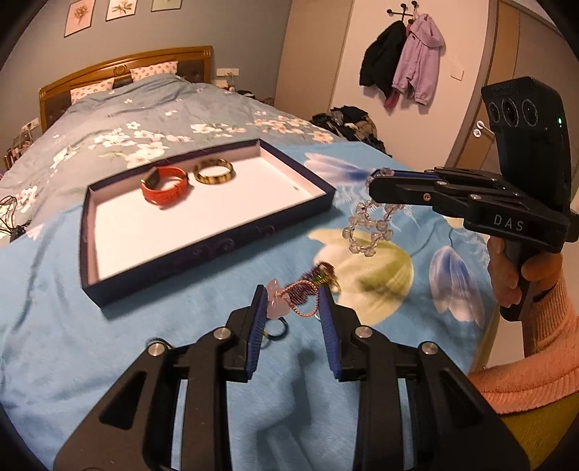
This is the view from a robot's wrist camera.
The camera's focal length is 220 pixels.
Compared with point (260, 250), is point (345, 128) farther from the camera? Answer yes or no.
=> yes
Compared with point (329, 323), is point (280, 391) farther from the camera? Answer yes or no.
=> yes
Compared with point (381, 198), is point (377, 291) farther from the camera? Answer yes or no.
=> yes
